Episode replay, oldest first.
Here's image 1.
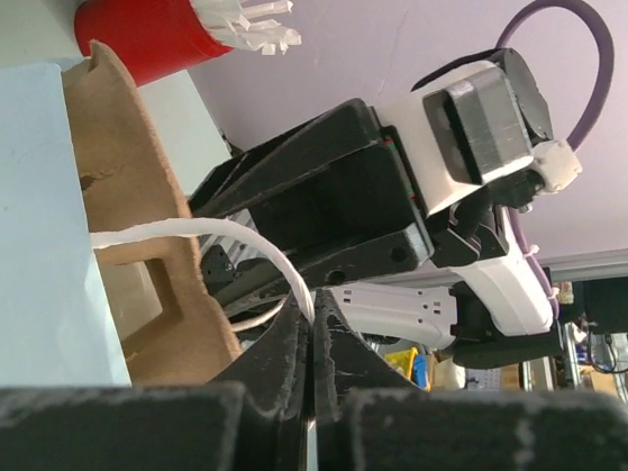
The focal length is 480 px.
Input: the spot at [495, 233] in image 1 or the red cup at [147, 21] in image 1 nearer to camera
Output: The spot at [495, 233] in image 1 is closest.
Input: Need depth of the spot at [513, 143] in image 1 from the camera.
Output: The camera is 0.187 m from the spot at [513, 143] in image 1.
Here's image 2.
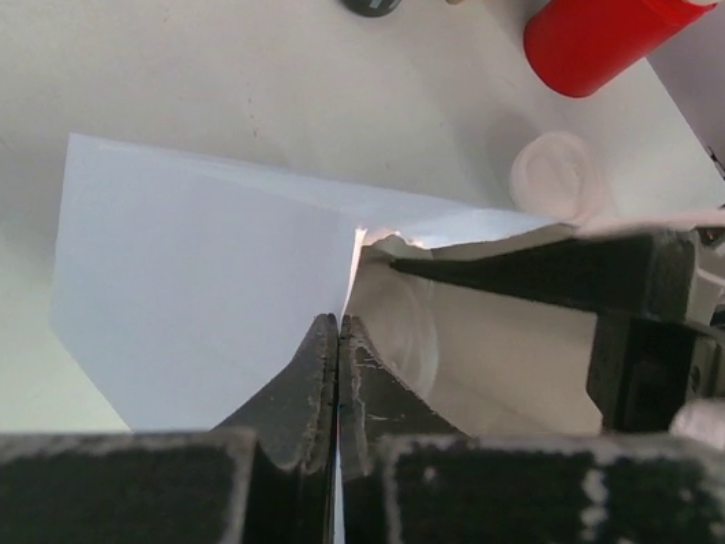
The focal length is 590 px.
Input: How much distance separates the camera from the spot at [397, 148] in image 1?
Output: About 0.233 m from the camera.
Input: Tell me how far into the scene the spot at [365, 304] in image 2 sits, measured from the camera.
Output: Depth: 0.237 m.
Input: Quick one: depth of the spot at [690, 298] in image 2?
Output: 0.140 m, roughly.
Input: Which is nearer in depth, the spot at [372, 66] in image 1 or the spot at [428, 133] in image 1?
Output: The spot at [428, 133] in image 1.
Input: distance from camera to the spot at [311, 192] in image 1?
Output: Somewhere near 0.250 m.
